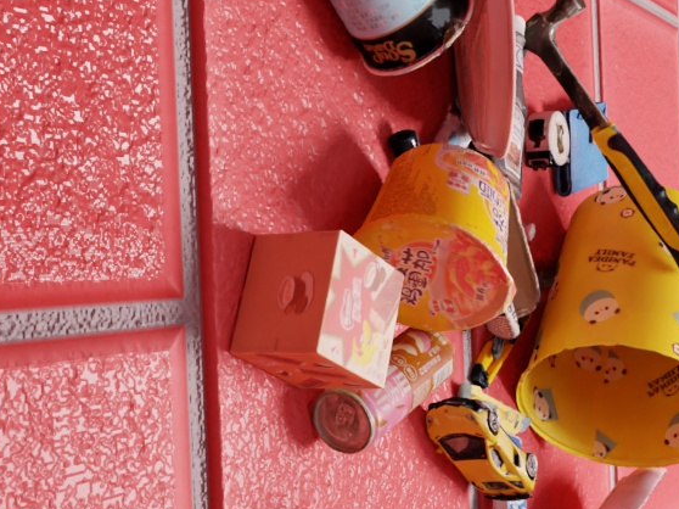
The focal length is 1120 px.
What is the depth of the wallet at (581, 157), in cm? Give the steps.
Edge pixels: (570, 108), (570, 195)
Physical size across the view ≈ 10.7 cm
Apparent size = 195 − 108 = 87 px
Depth = focal length × physical size ÷ apparent size = 1120 × 10.7 ÷ 87 = 137.7 cm
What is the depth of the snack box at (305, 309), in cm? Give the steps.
Edge pixels: (237, 311), (398, 311)
Physical size across the view ≈ 11.9 cm
Apparent size = 398 − 237 = 161 px
Depth = focal length × physical size ÷ apparent size = 1120 × 11.9 ÷ 161 = 82.8 cm
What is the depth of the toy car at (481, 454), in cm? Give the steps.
Edge pixels: (425, 425), (529, 425)
Physical size across the view ≈ 9.8 cm
Apparent size = 529 − 425 = 104 px
Depth = focal length × physical size ÷ apparent size = 1120 × 9.8 ÷ 104 = 105.5 cm
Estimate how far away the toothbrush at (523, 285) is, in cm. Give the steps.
Edge pixels: (522, 224), (497, 337)
Physical size across the view ≈ 12.3 cm
Apparent size = √((522 − 497)² + (337 − 224)²) = 116 px
Depth = focal length × physical size ÷ apparent size = 1120 × 12.3 ÷ 116 = 118.8 cm
